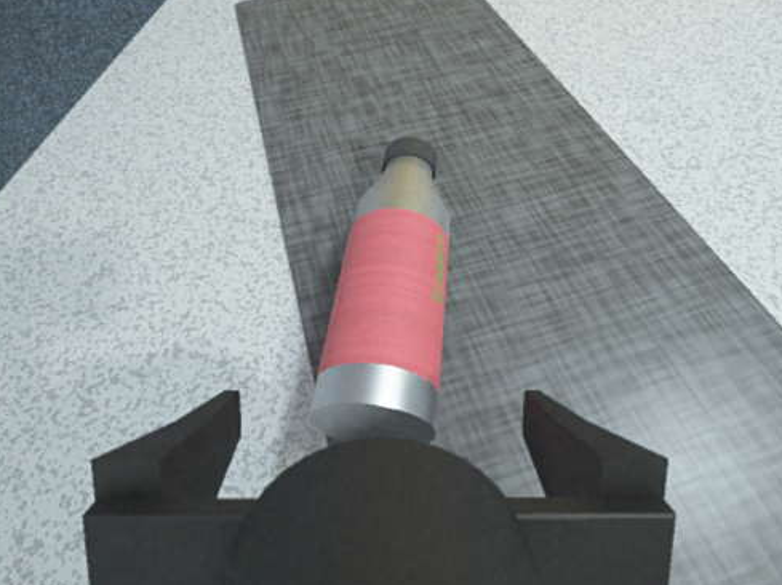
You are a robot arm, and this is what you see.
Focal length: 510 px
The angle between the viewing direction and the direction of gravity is 34°.
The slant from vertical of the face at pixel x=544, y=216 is 90°.
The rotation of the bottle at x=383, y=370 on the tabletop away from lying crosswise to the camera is 83°.
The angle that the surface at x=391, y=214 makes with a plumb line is 86°.
